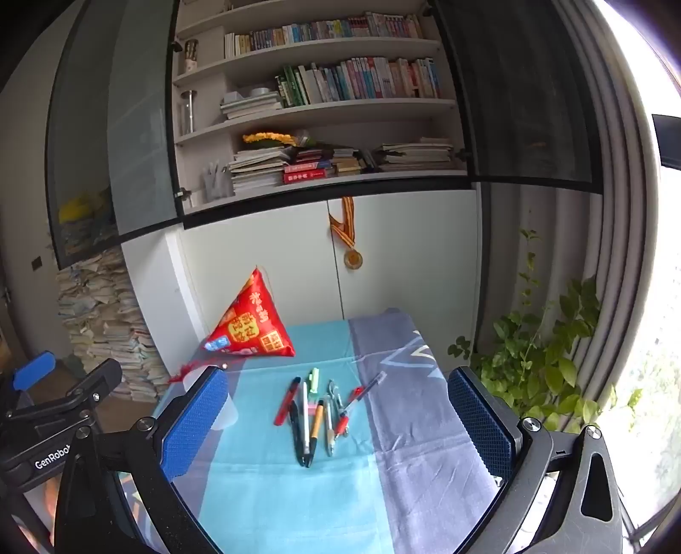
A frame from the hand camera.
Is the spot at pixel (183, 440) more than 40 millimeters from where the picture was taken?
Yes

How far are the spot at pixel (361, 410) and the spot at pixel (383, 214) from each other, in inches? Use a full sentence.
The spot at pixel (383, 214) lies at a distance from the spot at pixel (361, 410) of about 23.8 inches.

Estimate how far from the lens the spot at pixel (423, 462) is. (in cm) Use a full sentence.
Looking through the camera, the spot at pixel (423, 462) is about 29.1 centimeters away.

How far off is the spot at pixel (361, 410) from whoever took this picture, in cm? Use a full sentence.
From the lens, the spot at pixel (361, 410) is about 40.9 centimeters away.

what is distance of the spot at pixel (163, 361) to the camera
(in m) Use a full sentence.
Along the camera's viewing axis, the spot at pixel (163, 361) is 0.906 meters out.

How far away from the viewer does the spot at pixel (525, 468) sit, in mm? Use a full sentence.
The estimated depth of the spot at pixel (525, 468) from the camera is 44 millimeters.

